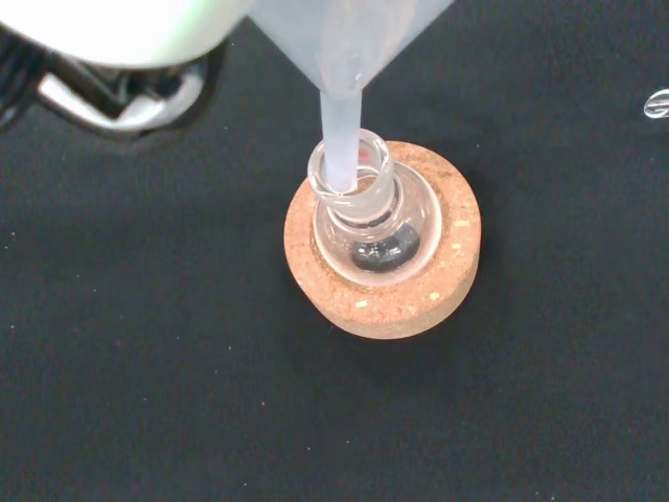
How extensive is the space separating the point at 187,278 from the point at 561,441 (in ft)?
0.560

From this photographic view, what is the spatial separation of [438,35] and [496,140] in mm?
65

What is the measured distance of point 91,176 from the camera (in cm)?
32.1

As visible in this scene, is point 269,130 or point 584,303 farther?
point 269,130

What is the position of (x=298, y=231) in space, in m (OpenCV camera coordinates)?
(-0.016, -0.008, 0.261)

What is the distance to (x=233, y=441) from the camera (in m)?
0.262

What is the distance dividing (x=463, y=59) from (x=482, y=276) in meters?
0.109

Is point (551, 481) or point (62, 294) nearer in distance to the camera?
point (551, 481)

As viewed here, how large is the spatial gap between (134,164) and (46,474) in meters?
0.147

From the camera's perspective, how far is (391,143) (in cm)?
26.6

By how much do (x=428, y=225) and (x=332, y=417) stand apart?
0.086m

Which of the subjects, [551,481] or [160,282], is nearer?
[551,481]

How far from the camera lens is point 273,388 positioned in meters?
0.266

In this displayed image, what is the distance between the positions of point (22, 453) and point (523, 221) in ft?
0.774

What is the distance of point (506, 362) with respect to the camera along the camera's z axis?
0.253 metres

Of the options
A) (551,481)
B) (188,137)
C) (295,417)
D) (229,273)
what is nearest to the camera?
(551,481)

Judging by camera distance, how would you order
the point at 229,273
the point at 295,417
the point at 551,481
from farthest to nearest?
the point at 229,273
the point at 295,417
the point at 551,481

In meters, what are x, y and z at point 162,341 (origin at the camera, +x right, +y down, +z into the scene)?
(-0.077, 0.040, 0.283)

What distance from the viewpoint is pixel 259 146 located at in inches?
12.16

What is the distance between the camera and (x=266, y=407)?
0.867 feet

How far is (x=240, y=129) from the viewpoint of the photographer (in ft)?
1.031

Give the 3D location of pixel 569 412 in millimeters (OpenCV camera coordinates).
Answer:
(87, 61, 242)

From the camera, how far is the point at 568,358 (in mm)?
249
